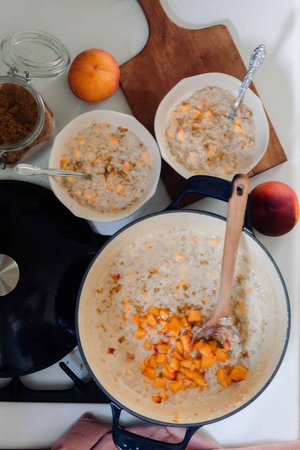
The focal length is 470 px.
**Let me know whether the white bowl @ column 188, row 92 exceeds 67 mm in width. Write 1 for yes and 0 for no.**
1

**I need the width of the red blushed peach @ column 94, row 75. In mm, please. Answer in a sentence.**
Side to side, the width of the red blushed peach @ column 94, row 75 is about 72 mm.

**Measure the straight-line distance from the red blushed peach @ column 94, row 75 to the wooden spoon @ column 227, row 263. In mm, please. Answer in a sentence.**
Measured in 3D, the distance from the red blushed peach @ column 94, row 75 to the wooden spoon @ column 227, row 263 is 300 mm.

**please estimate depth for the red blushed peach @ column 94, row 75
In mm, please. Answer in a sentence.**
The camera sees the red blushed peach @ column 94, row 75 at a depth of 628 mm.

